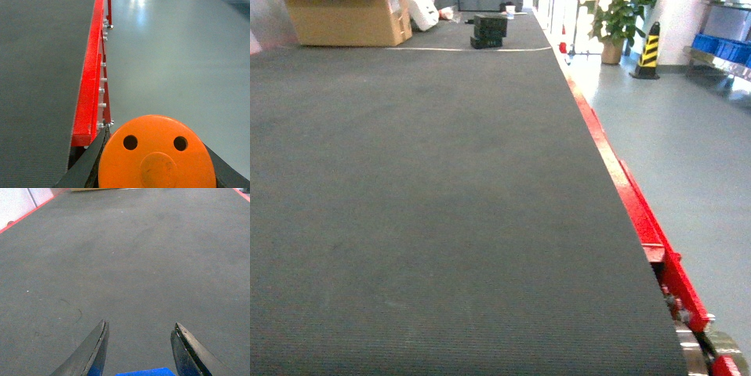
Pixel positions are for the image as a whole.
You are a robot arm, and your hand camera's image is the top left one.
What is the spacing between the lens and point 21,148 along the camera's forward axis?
24.1 cm

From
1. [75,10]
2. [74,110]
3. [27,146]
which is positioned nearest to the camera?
[27,146]

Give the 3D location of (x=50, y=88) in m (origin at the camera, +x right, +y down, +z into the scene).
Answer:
(-0.148, -0.010, 0.322)

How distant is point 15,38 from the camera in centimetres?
43.9

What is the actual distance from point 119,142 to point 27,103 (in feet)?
0.947

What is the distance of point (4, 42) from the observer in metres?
0.425

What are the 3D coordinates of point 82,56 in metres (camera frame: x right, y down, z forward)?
(-0.104, -0.091, 0.395)

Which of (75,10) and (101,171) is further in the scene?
(75,10)

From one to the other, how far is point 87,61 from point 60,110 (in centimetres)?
14.8

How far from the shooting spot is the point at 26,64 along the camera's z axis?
36.9cm

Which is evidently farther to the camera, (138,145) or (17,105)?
(17,105)

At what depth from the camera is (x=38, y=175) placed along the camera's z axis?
217mm

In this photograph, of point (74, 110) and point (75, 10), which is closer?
point (74, 110)

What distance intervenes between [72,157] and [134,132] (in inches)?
8.79

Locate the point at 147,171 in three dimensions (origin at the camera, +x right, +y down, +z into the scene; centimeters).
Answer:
(0.9, 3.0, 6.0)

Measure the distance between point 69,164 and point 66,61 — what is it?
0.237m

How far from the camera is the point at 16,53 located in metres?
0.396

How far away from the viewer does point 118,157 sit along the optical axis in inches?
2.51

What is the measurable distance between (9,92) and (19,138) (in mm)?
113

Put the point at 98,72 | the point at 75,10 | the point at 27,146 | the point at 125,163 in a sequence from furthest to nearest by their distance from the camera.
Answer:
the point at 75,10
the point at 98,72
the point at 27,146
the point at 125,163

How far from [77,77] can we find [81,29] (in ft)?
0.706

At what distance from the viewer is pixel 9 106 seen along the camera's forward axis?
29.1 centimetres

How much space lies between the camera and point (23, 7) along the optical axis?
0.569m
